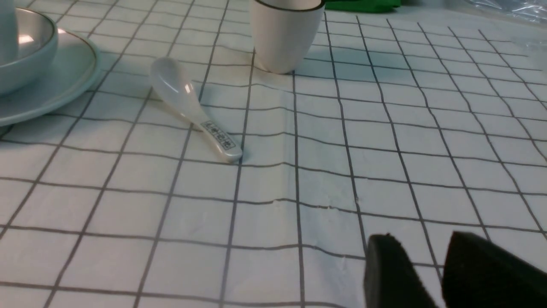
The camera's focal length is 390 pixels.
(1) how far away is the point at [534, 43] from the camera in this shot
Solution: 575 millimetres
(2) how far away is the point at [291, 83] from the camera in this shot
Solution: 415 millimetres
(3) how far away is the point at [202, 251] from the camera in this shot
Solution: 249 millimetres
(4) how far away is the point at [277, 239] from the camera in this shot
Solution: 263 millimetres
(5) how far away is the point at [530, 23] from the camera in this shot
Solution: 638 millimetres
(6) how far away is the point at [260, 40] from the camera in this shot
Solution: 405 millimetres
